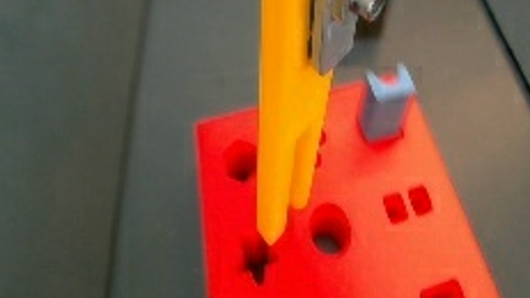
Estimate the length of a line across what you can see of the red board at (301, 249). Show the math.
Real size ≈ 22.8 cm
Edge pixels: (207, 257), (470, 235)
Size in pixels = √((470 − 207)² + (257 − 235)²) = 264 px
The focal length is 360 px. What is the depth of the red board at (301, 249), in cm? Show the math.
Distance from the camera = focal length × real size ÷ size in pixels = 360 × 22.8 ÷ 264 = 31.1 cm
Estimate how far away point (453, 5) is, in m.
0.528
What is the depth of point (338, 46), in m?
0.141
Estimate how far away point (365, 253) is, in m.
0.305
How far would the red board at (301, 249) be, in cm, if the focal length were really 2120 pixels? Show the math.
Distance from the camera = focal length × real size ÷ size in pixels = 2120 × 22.8 ÷ 264 = 183.1 cm
